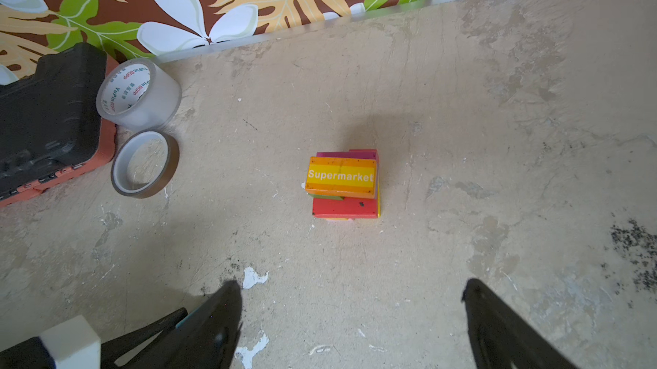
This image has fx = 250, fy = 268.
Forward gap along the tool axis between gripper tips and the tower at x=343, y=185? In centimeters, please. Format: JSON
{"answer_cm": 10.9}
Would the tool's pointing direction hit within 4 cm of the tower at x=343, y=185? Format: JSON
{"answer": true}
